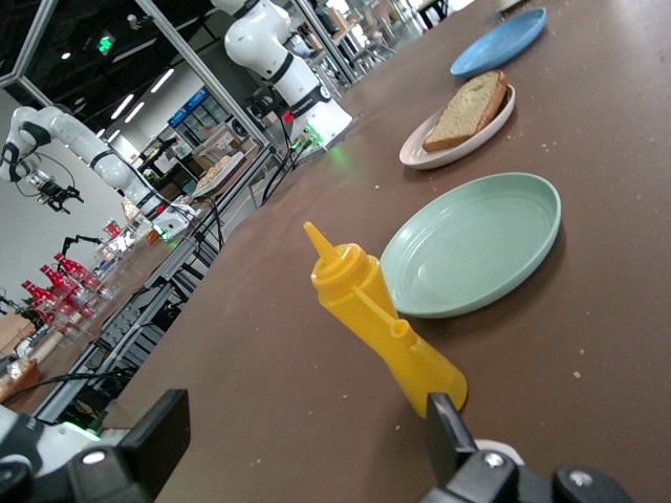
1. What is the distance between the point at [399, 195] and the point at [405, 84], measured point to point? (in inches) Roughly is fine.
26
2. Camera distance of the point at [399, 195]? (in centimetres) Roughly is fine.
64
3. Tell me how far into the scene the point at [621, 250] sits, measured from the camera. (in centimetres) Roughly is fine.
31
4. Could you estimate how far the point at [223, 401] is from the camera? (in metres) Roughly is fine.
0.52
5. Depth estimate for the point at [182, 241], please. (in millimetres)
1650
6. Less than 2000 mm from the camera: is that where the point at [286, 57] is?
Yes.
